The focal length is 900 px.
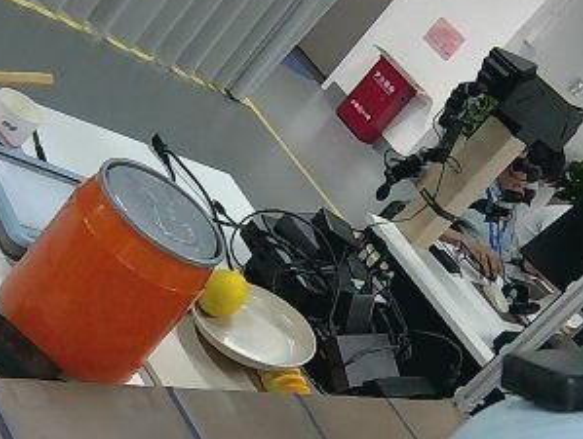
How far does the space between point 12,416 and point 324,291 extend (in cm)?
69.9

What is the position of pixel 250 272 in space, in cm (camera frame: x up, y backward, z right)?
(-8.4, -144.2, -6.5)

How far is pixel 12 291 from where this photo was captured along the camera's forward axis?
3.177 ft

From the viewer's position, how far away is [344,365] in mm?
1333

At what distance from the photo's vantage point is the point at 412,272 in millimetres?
2032

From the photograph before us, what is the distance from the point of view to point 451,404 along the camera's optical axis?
150.7cm

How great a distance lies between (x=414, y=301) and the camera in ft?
6.200

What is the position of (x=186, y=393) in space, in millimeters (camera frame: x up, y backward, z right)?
(-192, -990, -117)

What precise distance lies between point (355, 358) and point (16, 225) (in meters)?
0.546

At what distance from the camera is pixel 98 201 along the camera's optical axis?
36.73 inches

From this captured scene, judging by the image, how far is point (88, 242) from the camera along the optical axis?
926 mm

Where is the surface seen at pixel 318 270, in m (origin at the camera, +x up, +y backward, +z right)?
(-0.082, -1.453, 0.044)

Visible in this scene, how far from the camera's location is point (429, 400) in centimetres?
144.9

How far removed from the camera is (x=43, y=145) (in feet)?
4.411
